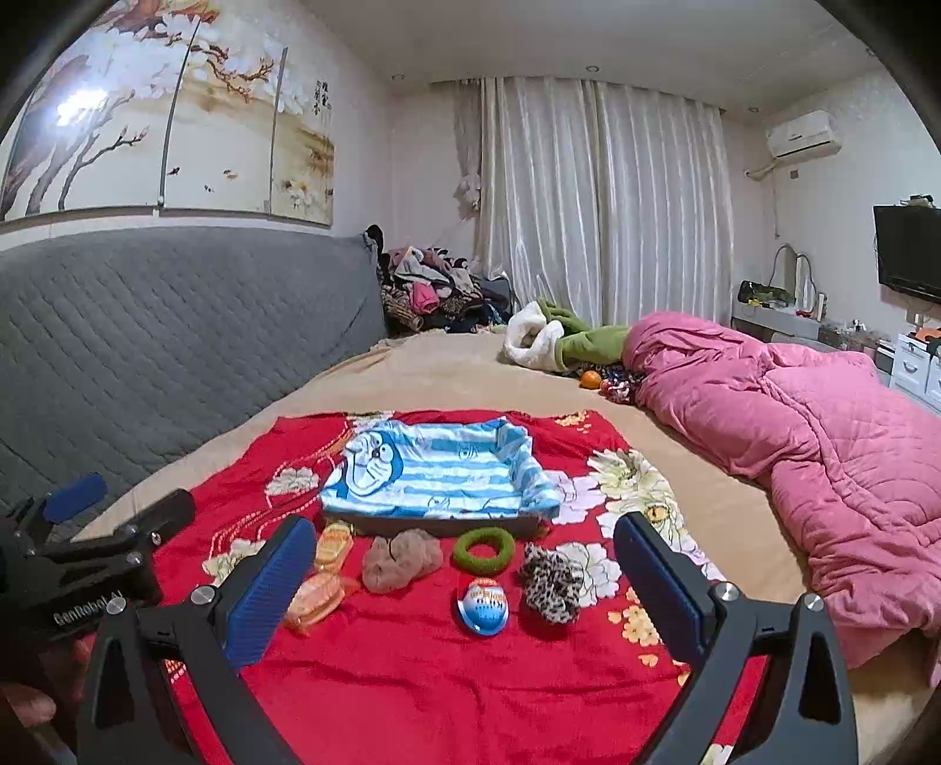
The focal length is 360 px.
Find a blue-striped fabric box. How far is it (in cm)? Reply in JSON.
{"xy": [434, 476], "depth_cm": 60.9}
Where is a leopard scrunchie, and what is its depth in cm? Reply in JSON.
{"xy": [550, 582], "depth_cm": 33.8}
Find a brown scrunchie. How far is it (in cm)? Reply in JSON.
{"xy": [399, 558], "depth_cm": 37.5}
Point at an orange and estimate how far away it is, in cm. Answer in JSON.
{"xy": [589, 380], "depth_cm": 106.5}
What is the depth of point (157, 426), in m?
0.61
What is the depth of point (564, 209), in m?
2.38
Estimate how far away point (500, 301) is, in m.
2.44
